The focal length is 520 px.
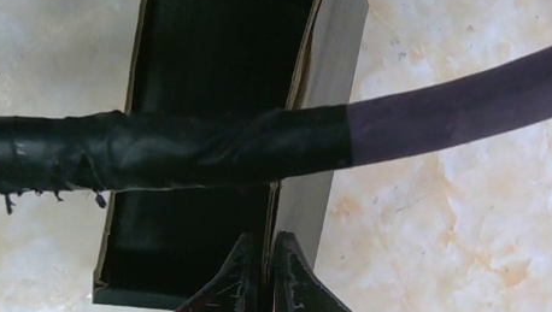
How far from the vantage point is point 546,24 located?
260mm

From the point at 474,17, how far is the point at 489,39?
0.046 ft

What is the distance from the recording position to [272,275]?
110mm

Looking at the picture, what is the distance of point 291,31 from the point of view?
0.684 ft

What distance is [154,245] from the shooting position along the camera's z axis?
0.699 ft

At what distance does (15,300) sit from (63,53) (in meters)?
0.10

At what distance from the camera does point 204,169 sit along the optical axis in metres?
0.07

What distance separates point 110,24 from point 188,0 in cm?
3.1

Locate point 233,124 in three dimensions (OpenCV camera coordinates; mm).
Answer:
(-5, -4, 66)

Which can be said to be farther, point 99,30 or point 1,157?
point 99,30

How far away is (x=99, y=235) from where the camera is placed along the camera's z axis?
0.20m

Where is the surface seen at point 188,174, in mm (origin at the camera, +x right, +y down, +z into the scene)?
(-11, 2, 65)

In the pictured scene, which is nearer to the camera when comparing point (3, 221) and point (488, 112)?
point (488, 112)

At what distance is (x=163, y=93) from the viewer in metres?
0.21

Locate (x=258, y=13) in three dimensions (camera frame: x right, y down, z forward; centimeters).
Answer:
(-0.7, -5.6, 20.6)

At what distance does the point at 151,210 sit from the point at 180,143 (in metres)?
0.15

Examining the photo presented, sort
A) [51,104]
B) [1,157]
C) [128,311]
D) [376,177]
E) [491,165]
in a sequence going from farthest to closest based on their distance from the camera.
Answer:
[491,165] > [376,177] > [128,311] > [51,104] > [1,157]

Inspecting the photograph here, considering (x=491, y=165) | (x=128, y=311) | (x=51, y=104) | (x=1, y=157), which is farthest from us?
(x=491, y=165)

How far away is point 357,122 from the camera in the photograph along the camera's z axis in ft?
0.21

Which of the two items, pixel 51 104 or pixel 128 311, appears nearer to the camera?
pixel 51 104

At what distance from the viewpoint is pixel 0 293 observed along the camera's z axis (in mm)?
197

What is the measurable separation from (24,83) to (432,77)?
172mm

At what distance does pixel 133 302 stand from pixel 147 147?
16.3cm
